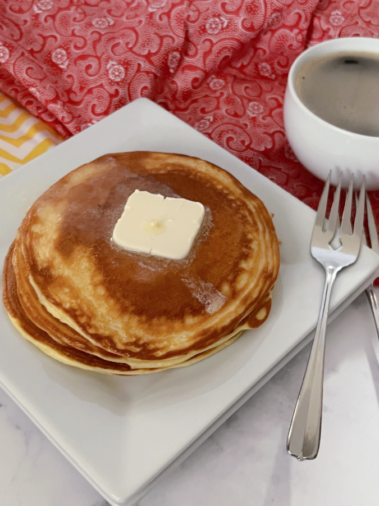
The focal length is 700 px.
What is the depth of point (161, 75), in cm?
57.1
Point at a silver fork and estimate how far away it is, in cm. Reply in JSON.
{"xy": [332, 266], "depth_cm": 42.5}
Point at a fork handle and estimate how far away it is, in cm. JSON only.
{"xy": [312, 387], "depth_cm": 38.4}
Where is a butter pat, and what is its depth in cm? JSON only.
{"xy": [159, 225], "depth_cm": 41.1}
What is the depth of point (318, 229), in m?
0.440
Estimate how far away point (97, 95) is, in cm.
55.3
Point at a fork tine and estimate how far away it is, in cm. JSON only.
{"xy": [360, 211], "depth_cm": 44.6}
